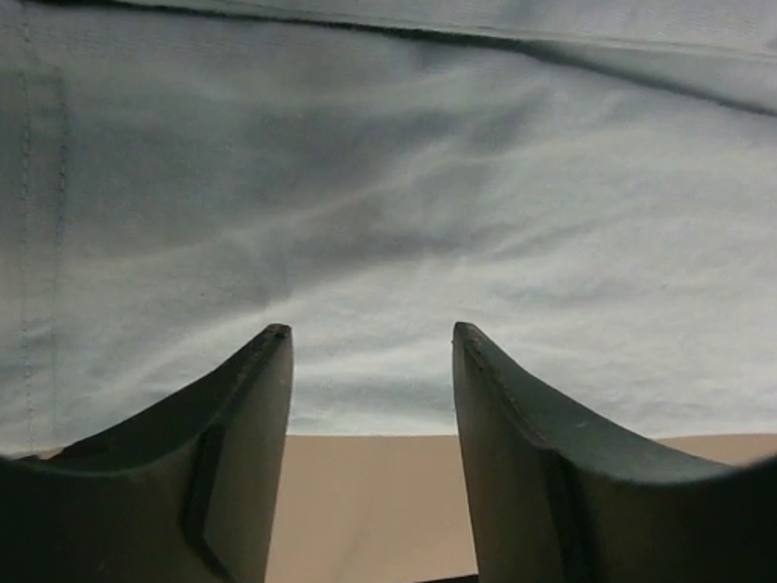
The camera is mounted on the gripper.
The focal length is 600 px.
Teleop check — nudging the hand 1 cm forward, would it still be short of the blue-grey t-shirt at (x=405, y=170)? Return JSON. Answer: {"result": true}
